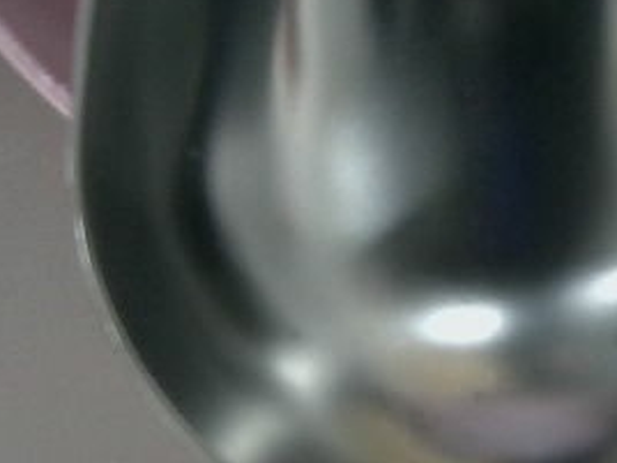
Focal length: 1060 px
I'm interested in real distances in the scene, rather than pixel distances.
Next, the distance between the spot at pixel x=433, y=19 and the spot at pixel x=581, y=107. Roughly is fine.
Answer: 2 centimetres
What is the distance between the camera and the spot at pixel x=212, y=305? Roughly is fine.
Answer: 13 centimetres
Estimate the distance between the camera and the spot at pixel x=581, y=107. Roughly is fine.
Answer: 13 centimetres
